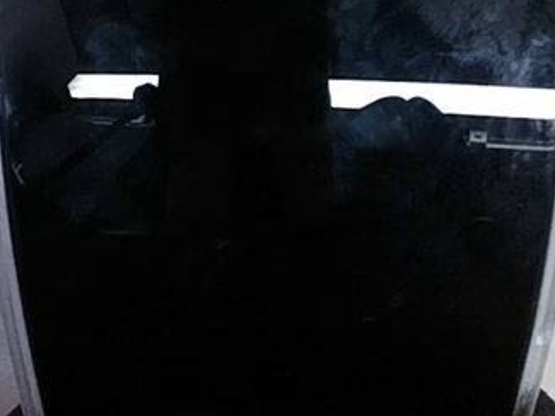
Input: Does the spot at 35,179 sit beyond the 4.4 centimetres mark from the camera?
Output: yes
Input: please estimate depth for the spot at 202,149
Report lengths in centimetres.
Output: Roughly 6.0 centimetres from the viewpoint.
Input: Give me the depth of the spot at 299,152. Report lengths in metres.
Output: Around 0.060 metres.
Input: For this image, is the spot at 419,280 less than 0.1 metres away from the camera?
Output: yes
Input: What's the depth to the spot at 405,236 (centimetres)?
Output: Estimated at 6.3 centimetres.
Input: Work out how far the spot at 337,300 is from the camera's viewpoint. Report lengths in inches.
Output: Close to 2.6 inches.
